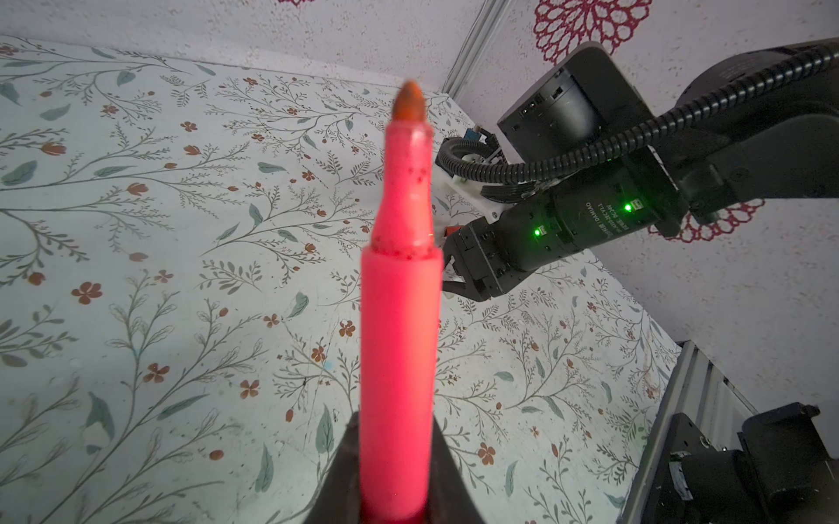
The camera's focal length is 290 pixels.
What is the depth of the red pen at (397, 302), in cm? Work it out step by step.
Real size ≈ 1.5 cm
Edge pixels: (361, 301), (440, 304)
Size in pixels = √((440 − 361)² + (304 − 301)²) = 79 px
Distance = focal length × real size / size in pixels = 290 × 1.5 / 79 = 5.5 cm
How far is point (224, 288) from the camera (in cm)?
26.0
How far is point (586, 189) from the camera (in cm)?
20.3
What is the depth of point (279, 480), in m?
0.203
